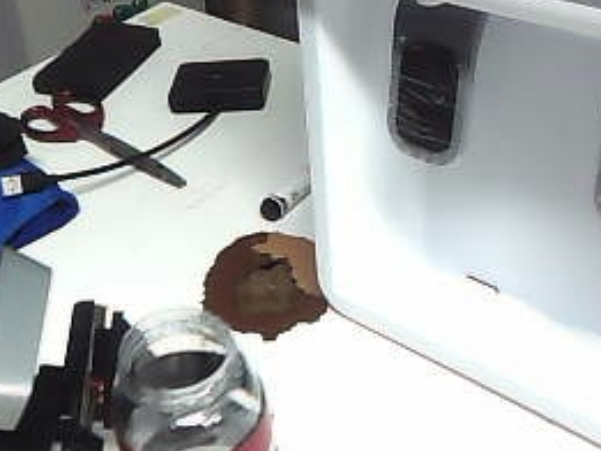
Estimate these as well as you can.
[request] Work out how far the spot at pixel column 180, row 337 is from the camera's viewpoint. In cm, please. Tell me briefly.
[reply] About 42.4cm from the camera.
[request] How far does the camera sit from the spot at pixel column 411, row 330 in cm? Tell me briefly.
[reply] That's 57.3cm.
[request] Depth to the spot at pixel column 427, row 339, please. In cm, please. Tell me briefly.
[reply] It's about 56.7cm away.
